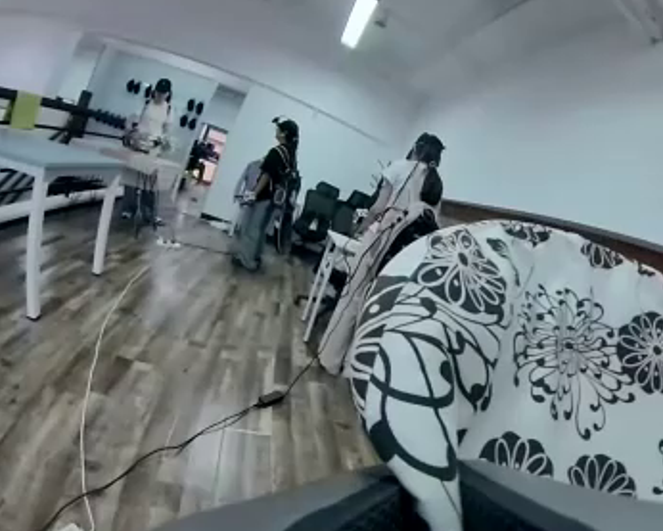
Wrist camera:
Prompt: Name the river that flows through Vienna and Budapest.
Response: The Danube flows through both Vienna and Budapest.

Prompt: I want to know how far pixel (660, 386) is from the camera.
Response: About 11.6 centimetres

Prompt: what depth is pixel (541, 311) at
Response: About 17.2 centimetres

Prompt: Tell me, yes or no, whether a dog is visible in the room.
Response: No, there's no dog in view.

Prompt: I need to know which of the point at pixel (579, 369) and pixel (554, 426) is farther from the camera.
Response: The point at pixel (579, 369)

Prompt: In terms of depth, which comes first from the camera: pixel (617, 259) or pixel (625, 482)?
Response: Pixel (625, 482)

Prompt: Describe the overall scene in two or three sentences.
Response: The view is a tilted, wide-angle shot of a room with pale walls, a wood-look floor and a bright ceiling light. Three people wearing dark headgear stand near tables and dark chairs, and cables run across the floor. A large piece of black and white floral fabric fills the right foreground.

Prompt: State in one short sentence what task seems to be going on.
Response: People seem to be working at tables while wearing head-mounted gear, but the exact task isn't clear.

